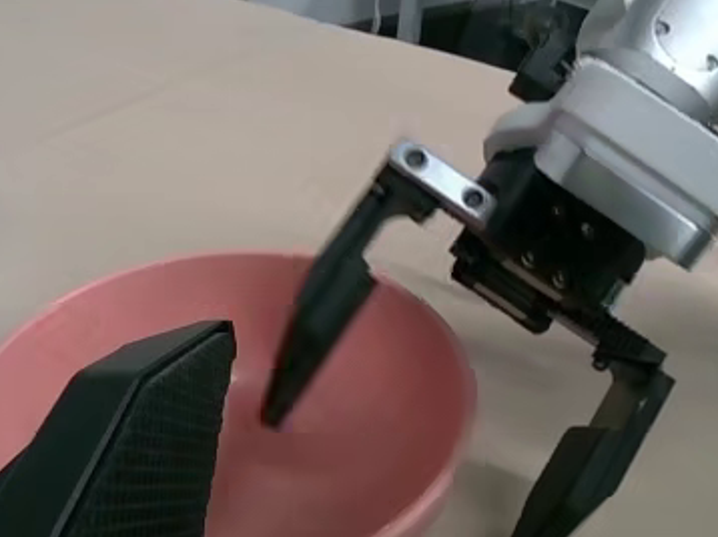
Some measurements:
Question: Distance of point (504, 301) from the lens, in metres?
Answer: 0.237 m.

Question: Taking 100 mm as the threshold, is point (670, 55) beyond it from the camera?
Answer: Yes.

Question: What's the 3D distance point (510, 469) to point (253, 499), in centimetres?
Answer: 8.8 cm.

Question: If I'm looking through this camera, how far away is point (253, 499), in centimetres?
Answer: 24.4 cm.

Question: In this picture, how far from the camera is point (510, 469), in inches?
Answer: 10.6 in.

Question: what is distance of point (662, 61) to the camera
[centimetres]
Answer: 20.6 cm.

